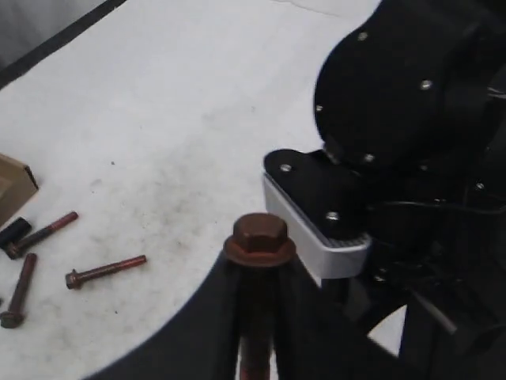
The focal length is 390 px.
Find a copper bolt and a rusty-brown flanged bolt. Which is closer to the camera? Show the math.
Copper bolt: at (14, 251), depth ≈ 38.9 cm
Rusty-brown flanged bolt: at (261, 243), depth ≈ 10.3 cm
Comparison: 10.3 < 38.9
Answer: rusty-brown flanged bolt
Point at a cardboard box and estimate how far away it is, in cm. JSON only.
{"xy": [18, 185], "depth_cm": 41.9}
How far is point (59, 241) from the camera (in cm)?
41.3
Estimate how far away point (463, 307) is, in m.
0.20
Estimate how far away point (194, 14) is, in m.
0.73
